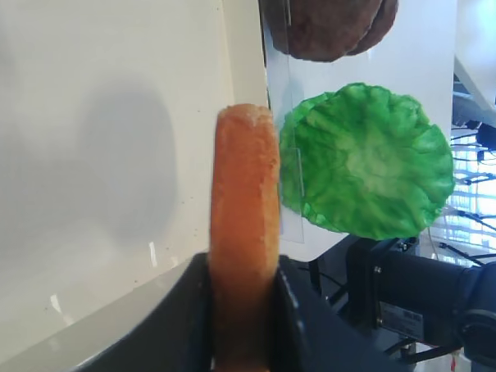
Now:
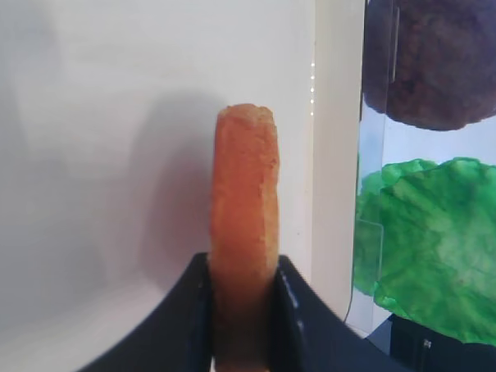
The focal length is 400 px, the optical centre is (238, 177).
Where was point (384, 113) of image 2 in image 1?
[288, 53]
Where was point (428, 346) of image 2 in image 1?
[378, 272]
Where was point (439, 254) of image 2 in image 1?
[349, 168]
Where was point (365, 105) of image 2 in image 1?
[270, 45]
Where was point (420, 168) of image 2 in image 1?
[326, 98]
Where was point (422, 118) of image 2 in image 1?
[313, 52]
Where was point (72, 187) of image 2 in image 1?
[23, 104]
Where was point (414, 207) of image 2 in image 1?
[325, 132]
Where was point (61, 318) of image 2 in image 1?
[26, 204]
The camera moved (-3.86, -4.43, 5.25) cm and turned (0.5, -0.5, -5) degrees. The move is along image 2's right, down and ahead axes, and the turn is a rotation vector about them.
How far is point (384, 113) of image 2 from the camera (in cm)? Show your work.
Match in image 1: (288, 53)
Lens distortion: small
Without the rotation = (288, 53) rotated by (-0.5, 0.5, 5) degrees = (302, 62)
Parallax in x = 302 - 384 = -82 px
Pixels from centre = 302 - 238 = 64 px
Depth = (focal length * move right - pixels from centre * move ahead) / parallax = (400 * (-3.86) - 64 * 5.25) / (-82) = (-1544 - 336) / (-82) = -1880 / (-82) = 22.9 cm
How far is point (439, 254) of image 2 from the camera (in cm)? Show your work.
Match in image 1: (349, 168)
Lens distortion: small
Without the rotation = (349, 168) rotated by (-0.5, 0.5, 5) degrees = (353, 181)
Parallax in x = 353 - 439 = -86 px
Pixels from centre = 353 - 238 = 115 px
Depth = (focal length * move right - pixels from centre * move ahead) / parallax = (400 * (-3.86) - 115 * 5.25) / (-86) = (-1544 - 603.75) / (-86) = -2147.75 / (-86) = 25.0 cm
